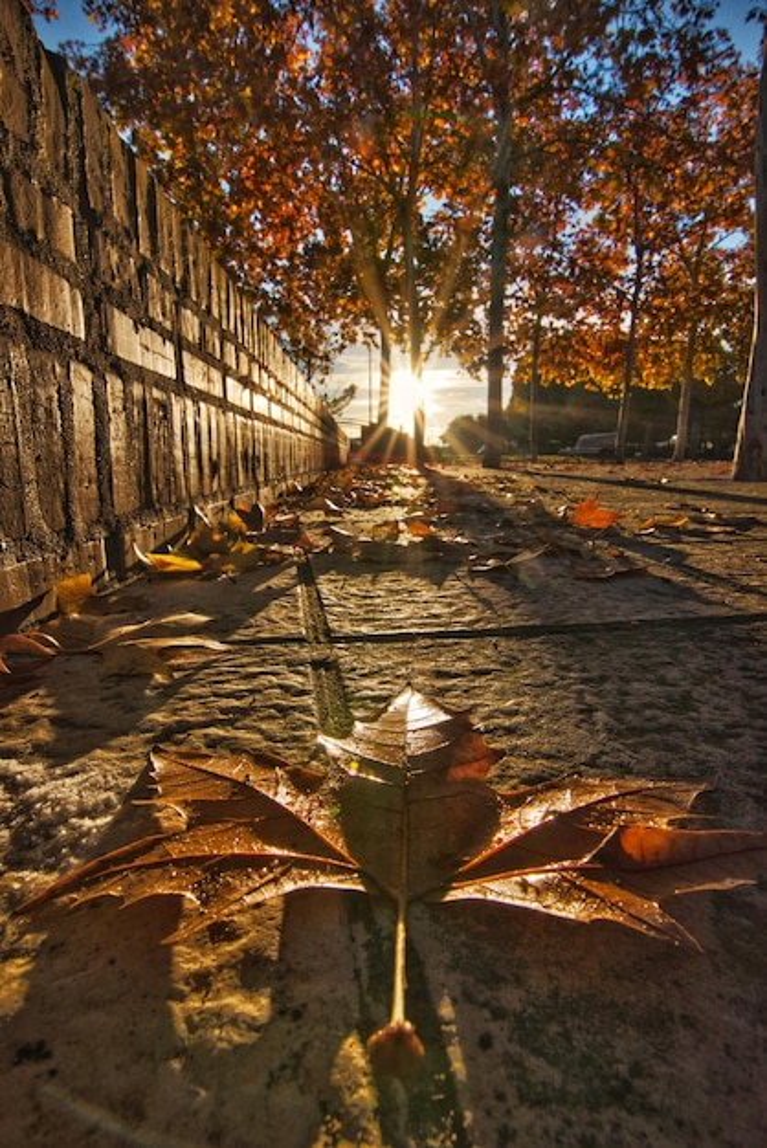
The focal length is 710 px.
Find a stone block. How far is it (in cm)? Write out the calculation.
Position in the image: (83, 448)
Endpoints: (79, 364), (87, 525)
Apparent span = sqrt((87 - 79)^2 + (525 - 364)^2) = 161 px
Real span: about 20.0 cm
Depth = focal length * real span / apparent span = 710 * 20.0 / 161 = 88.2 cm
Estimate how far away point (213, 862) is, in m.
0.36
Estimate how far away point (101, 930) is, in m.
0.35
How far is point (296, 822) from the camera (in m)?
0.39
